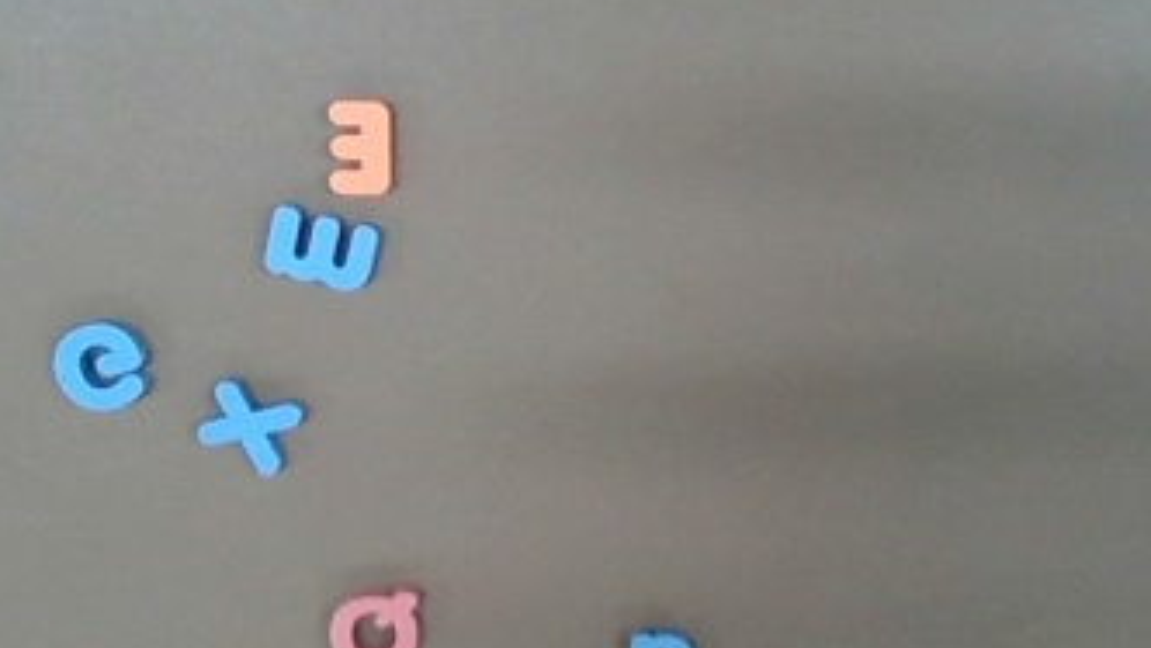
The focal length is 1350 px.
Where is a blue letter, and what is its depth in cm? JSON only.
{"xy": [320, 265], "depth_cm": 47.2}
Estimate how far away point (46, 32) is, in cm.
45.9
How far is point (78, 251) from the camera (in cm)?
47.7
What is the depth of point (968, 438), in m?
0.500
